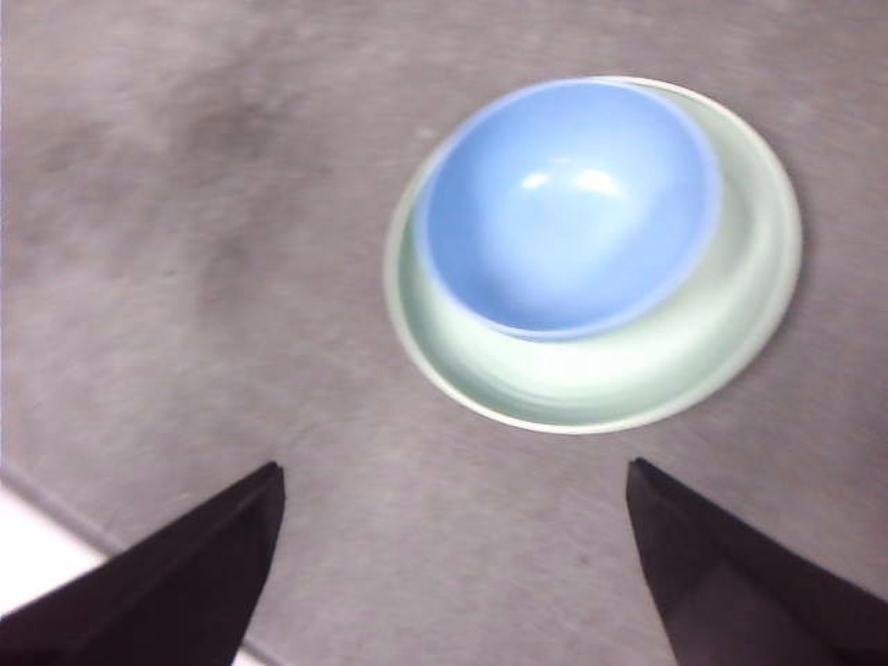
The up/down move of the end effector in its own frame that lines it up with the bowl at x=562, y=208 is 0.3 in up.
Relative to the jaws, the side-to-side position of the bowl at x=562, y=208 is 2.4 in to the right.
